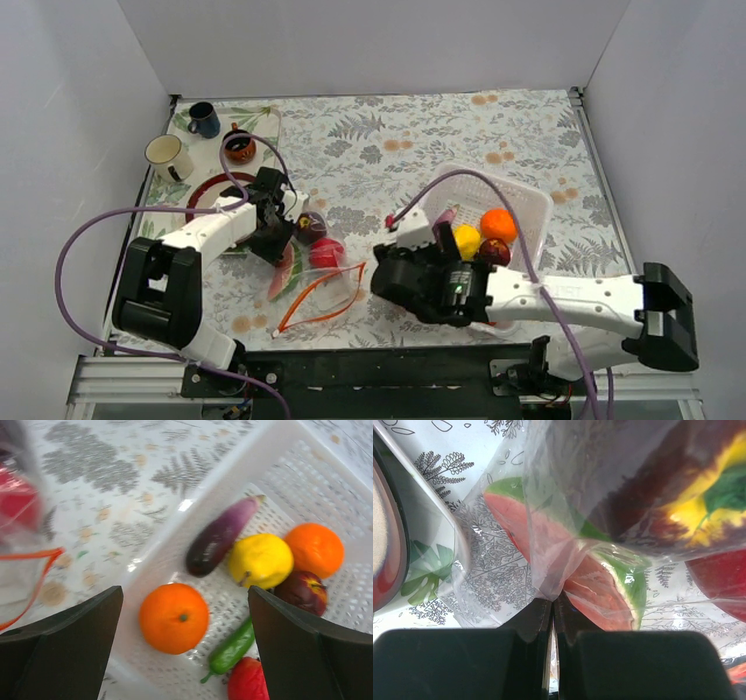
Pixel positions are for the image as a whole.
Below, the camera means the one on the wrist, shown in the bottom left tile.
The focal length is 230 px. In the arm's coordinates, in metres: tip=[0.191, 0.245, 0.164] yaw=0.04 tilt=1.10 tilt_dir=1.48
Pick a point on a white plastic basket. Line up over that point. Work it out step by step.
White plastic basket: at (175, 534)
Going straight down, the gripper lands at: (164, 598)
Gap right in the picture ≈ 0.004 m
Gap up in the picture ≈ 0.057 m
Picture right, in the arm's axes = (cos(yaw), sin(yaw)) = (cos(0.04), sin(0.04)) = (0.999, 0.040)
Picture up, in the arm's axes = (-sin(yaw), cos(yaw)) = (-0.040, 0.999)
Move = gap right × picture right + gap up × picture up = 0.004 × (0.999, 0.040) + 0.057 × (-0.040, 0.999) = (0.002, 0.057) m
New position = tip + move = (0.191, 0.245) + (0.002, 0.057) = (0.193, 0.302) m
Length of the move = √(0.002² + 0.057²) = 0.057 m
Lined up already (within 0.02 m)? 0.057 ≥ 0.02, so no
